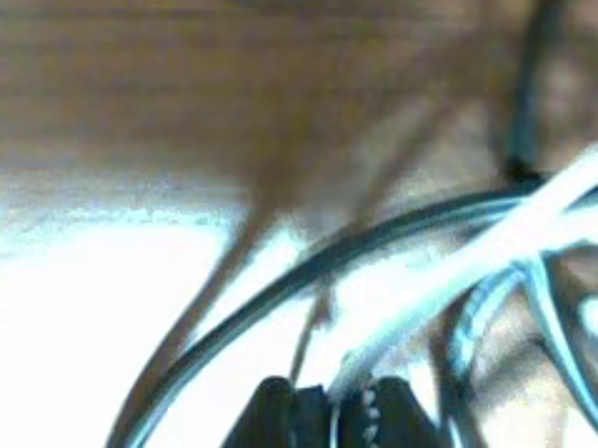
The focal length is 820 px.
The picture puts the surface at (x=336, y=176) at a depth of eleven centimetres.
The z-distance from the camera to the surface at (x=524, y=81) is eleven centimetres.
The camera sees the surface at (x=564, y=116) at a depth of eleven centimetres.
